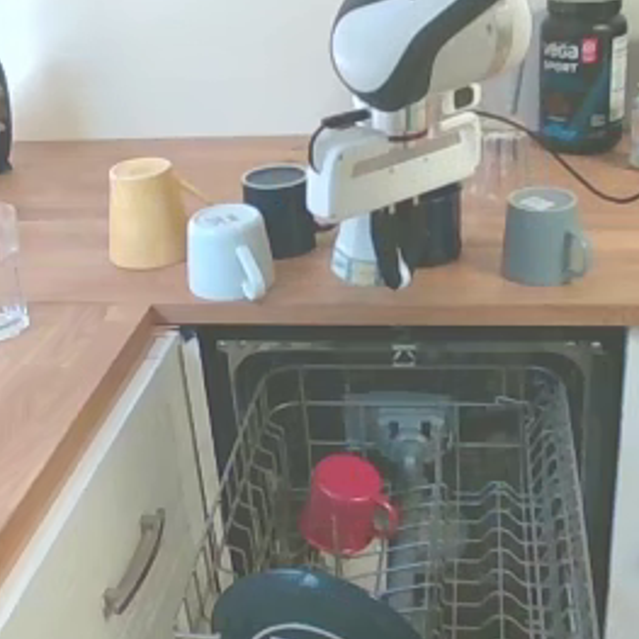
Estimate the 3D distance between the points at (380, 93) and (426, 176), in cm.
21.5
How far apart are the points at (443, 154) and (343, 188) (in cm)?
12.8
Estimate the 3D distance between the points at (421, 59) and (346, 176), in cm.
18.8
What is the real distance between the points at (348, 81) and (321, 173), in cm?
13.1
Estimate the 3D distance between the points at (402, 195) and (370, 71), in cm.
22.0
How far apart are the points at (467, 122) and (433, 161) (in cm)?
5.2
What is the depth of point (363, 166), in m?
0.90
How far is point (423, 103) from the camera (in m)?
0.88
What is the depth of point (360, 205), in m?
0.91
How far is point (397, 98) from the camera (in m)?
0.75
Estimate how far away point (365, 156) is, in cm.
89.8
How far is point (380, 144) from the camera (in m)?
0.90
